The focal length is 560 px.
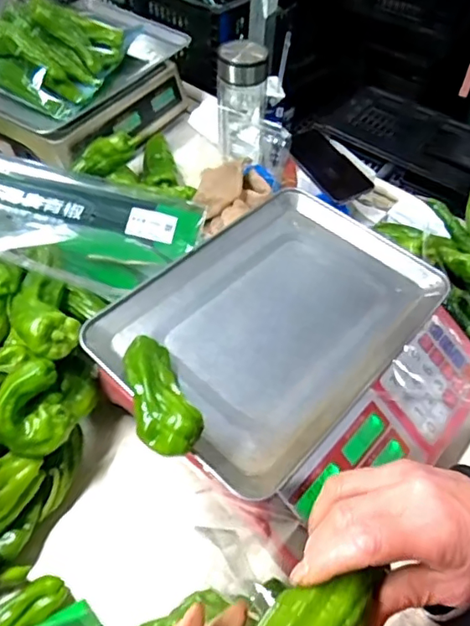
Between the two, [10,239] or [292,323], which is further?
[10,239]

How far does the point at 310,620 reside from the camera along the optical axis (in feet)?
1.010

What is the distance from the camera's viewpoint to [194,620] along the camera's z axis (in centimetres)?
33.1

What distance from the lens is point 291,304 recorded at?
0.587 metres

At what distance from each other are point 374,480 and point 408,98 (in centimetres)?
103.2

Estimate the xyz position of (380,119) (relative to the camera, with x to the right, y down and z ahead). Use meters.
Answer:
(0.306, -0.407, 1.122)

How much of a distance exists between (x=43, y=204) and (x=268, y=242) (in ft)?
0.954

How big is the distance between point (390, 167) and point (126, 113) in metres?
0.489

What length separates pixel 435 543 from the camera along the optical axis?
305mm

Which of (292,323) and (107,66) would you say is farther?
(107,66)

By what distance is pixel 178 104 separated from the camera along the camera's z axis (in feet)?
3.037

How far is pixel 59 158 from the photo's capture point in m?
0.790

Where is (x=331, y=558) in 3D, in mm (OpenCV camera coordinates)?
(51, 129, 307)

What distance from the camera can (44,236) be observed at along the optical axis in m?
0.674

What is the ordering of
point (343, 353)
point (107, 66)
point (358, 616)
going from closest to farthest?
point (358, 616)
point (343, 353)
point (107, 66)

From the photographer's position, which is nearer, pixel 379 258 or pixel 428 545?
pixel 428 545

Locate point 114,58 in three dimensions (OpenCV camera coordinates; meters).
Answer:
(-0.178, -0.377, 0.804)

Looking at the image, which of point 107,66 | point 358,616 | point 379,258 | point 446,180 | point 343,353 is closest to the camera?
point 358,616

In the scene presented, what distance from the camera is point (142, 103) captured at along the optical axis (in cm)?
85.8

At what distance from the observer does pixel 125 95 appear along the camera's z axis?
819 mm

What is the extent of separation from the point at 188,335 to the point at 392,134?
753 mm

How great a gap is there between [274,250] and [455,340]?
225 millimetres

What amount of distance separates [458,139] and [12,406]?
3.177 feet
